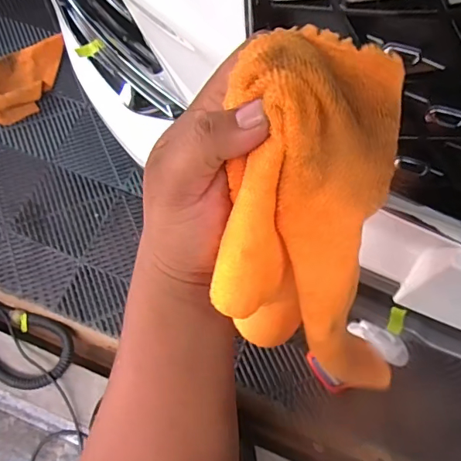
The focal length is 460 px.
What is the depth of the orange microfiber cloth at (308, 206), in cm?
26.3
